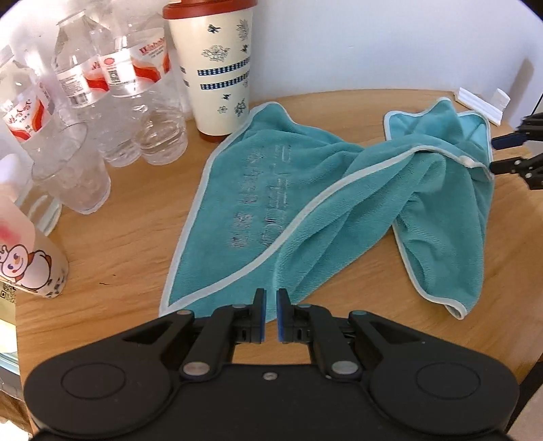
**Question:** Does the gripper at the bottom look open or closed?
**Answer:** Nearly closed, with a narrow gap

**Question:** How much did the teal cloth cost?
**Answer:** The photo doesn't show what the cloth cost, so I can't tell.

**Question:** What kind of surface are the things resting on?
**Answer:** A brown wooden surface

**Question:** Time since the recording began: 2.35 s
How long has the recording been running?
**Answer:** 2.35 s

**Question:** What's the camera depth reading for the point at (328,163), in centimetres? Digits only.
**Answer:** 25.3

